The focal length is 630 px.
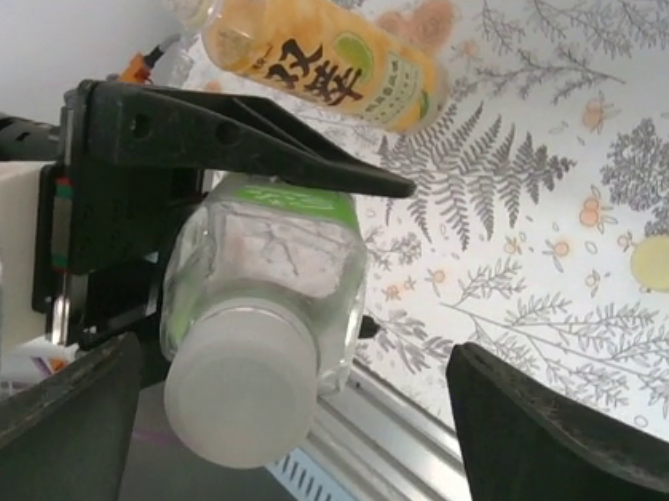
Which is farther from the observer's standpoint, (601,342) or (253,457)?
(601,342)

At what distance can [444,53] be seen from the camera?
0.465m

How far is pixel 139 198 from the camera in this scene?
215 mm

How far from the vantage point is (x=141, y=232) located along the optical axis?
0.725 feet

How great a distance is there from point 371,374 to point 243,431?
1.166 feet

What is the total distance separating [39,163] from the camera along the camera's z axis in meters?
0.192

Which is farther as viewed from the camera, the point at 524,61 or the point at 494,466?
the point at 524,61

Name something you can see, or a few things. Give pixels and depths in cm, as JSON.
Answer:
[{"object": "white-capped green-label bottle", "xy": [267, 264], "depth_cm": 16.1}, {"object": "yellowish cap", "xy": [663, 260], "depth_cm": 34.5}, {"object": "white cap", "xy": [243, 386], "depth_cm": 12.8}]

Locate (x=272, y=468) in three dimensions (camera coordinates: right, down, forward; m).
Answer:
(-0.055, 0.192, 0.544)

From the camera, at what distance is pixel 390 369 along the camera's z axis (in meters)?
0.466

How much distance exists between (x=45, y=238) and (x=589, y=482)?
17.2 centimetres

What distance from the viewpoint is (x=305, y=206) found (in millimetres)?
193

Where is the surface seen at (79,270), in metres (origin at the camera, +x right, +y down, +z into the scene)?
(-0.082, 0.006, 0.197)

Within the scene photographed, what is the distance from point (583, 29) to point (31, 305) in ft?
1.158

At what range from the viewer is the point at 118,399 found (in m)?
0.128

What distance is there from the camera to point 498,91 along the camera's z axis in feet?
1.413

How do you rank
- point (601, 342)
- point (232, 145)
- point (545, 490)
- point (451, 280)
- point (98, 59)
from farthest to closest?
point (98, 59) → point (451, 280) → point (601, 342) → point (232, 145) → point (545, 490)

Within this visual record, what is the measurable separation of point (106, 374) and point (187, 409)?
0.019m
